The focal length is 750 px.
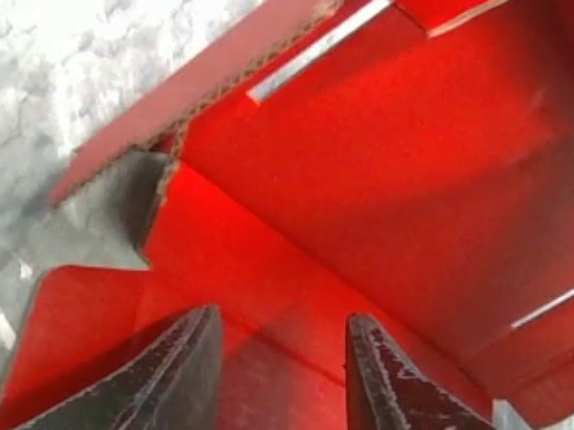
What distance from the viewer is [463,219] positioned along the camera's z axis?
0.18 m

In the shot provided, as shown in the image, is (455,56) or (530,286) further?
(530,286)

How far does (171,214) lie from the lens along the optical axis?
0.15 m

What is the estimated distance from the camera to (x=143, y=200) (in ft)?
0.49

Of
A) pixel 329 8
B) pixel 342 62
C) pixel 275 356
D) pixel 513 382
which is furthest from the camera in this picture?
pixel 513 382

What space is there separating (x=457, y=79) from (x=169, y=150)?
2.36 inches

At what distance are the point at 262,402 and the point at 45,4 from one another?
0.09 meters

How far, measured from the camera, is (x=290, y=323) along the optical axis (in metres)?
0.18

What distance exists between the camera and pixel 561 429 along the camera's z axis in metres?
0.29

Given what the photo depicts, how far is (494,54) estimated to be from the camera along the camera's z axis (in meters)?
0.15

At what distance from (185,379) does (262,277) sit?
5.7 centimetres

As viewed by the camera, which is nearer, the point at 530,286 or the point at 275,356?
the point at 275,356

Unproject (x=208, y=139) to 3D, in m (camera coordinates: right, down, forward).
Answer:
(-0.016, -0.015, 0.154)

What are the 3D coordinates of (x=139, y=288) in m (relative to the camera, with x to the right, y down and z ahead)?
(-0.028, 0.014, 0.146)

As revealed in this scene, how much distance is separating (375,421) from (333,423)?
0.310 feet

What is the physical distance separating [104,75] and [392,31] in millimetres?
57

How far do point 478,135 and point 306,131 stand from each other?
0.124 feet

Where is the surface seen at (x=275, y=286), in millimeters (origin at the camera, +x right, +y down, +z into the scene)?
(-3, 17, 174)

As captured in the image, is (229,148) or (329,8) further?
(229,148)

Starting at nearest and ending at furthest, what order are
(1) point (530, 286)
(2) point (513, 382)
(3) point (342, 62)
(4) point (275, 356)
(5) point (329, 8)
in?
(5) point (329, 8), (3) point (342, 62), (4) point (275, 356), (1) point (530, 286), (2) point (513, 382)

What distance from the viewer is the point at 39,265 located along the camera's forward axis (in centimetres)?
13.1

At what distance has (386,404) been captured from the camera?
93mm

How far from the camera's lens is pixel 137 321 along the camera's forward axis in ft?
0.47
